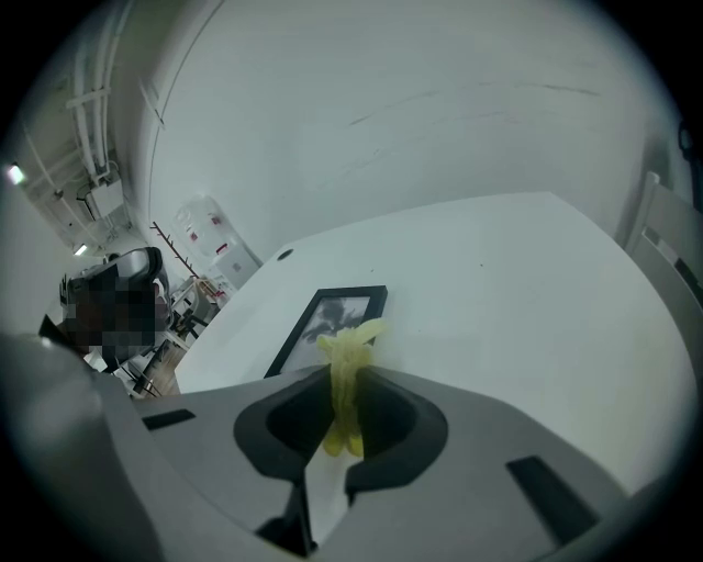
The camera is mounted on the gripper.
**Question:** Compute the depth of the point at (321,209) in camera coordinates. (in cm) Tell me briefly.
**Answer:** The camera sees the point at (321,209) at a depth of 76.8 cm.

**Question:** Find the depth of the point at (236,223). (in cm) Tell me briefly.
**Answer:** Measured from the camera, the point at (236,223) is 104.9 cm away.

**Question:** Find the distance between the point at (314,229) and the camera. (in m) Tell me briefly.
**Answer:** The estimated depth of the point at (314,229) from the camera is 0.869 m.

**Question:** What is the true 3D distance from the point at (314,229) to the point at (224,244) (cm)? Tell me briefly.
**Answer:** Taking depth into account, the point at (314,229) and the point at (224,244) are 81.5 cm apart.

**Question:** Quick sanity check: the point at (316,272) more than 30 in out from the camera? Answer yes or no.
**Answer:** no

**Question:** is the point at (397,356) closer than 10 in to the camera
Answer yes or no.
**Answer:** yes

